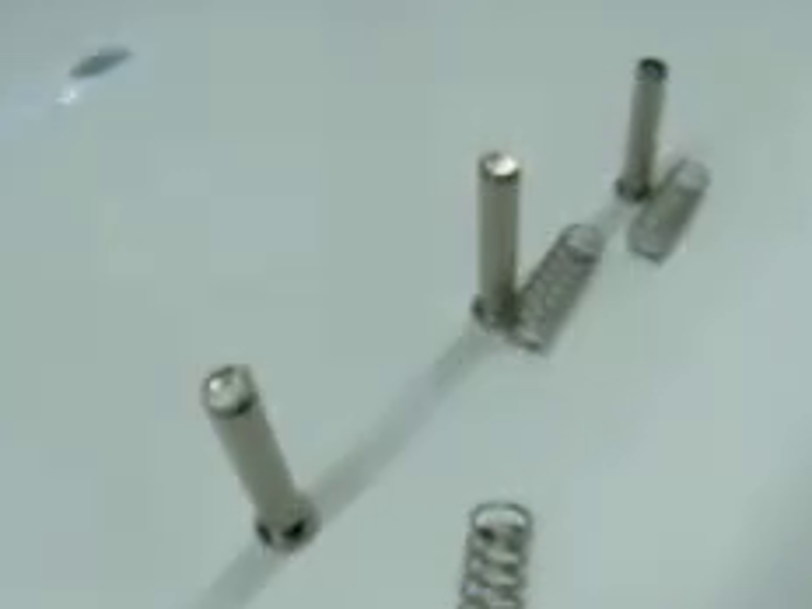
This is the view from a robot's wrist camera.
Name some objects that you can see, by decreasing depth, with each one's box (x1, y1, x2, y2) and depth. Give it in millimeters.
metal bolt: [616, 56, 668, 203], 276 mm
metal bolt: [472, 154, 522, 332], 196 mm
metal bolt: [203, 364, 315, 550], 142 mm

